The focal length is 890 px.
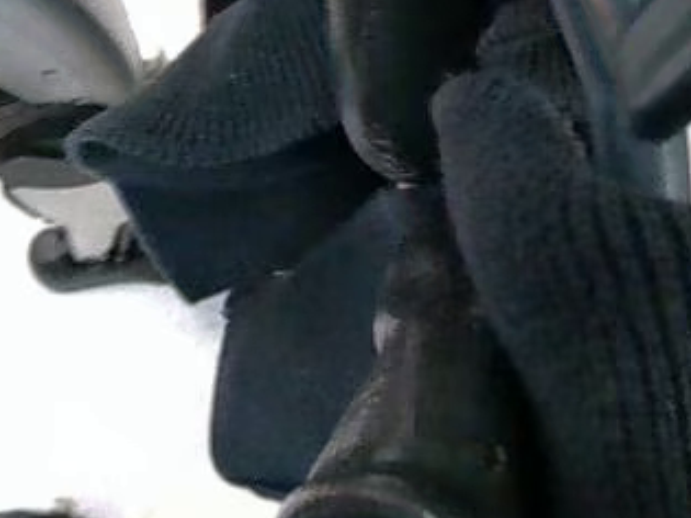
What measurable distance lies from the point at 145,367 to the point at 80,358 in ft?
0.178

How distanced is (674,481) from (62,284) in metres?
0.752

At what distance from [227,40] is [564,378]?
0.100 m

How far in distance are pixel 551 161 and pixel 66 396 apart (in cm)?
76.6

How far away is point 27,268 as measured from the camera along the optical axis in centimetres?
79.9

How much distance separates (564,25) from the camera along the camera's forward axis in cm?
6.7

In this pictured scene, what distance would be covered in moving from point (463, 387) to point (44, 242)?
745 millimetres

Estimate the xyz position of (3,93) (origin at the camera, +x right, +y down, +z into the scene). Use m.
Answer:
(-0.153, -0.076, 0.426)

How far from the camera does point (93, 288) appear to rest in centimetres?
76.9

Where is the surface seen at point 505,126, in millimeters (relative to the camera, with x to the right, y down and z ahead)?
(12, -10, 62)

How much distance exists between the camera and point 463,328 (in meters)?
0.066

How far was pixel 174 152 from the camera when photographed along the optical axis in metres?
0.148

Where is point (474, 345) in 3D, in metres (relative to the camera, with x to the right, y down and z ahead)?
(0.010, 0.006, 0.065)

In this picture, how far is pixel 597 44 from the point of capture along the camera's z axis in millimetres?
65

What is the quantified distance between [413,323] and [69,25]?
34.6 centimetres

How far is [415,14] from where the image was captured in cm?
8.8

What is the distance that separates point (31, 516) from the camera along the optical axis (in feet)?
2.362

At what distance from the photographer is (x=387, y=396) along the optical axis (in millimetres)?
65
